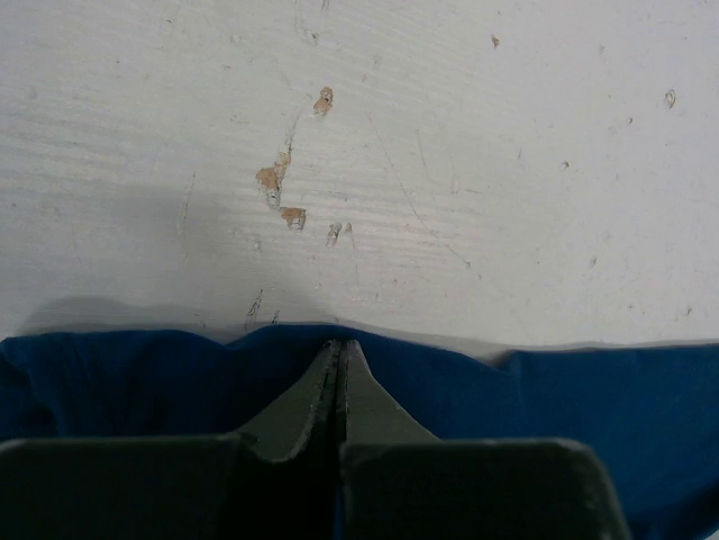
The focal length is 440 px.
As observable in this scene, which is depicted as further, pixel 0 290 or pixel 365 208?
pixel 365 208

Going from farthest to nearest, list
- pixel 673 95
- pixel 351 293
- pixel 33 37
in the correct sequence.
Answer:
pixel 673 95
pixel 351 293
pixel 33 37

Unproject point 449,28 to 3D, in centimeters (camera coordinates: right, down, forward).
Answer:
(2.9, -8.6, 15.3)

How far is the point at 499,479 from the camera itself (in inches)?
1.26

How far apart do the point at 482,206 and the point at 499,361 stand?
0.064 meters

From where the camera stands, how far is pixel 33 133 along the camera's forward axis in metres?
0.114

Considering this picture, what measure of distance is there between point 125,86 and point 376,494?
0.428 ft

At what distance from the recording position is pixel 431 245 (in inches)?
6.39

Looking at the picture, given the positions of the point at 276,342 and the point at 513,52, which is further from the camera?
the point at 513,52

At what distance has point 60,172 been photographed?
11.7 centimetres

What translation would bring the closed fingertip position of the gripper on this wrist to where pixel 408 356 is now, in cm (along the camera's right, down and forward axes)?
(2.3, 0.6, 1.3)

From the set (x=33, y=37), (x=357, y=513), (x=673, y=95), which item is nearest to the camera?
(x=357, y=513)

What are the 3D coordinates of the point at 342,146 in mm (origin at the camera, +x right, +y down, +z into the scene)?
(-8, -42, 145)

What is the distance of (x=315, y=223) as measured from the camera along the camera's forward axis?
0.145m

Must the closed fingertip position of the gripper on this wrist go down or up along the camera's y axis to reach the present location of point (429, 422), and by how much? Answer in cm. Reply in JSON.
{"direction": "down", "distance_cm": 3.2}

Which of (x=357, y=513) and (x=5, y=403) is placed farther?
(x=5, y=403)

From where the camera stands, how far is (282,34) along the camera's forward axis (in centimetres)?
13.3

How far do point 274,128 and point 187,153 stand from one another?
27 millimetres

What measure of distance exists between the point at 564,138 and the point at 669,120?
0.063 m

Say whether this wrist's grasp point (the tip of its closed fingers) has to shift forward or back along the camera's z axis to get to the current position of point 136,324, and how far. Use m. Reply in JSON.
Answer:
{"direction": "back", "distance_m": 0.019}

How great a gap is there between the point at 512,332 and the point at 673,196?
10.8 centimetres

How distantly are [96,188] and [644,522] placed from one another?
11.28 inches

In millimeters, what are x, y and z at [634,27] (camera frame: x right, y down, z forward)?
(114, -104, 184)

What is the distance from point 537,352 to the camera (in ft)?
0.613

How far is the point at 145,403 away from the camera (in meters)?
0.130

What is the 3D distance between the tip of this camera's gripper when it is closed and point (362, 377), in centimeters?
4.1

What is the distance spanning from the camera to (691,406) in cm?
22.4
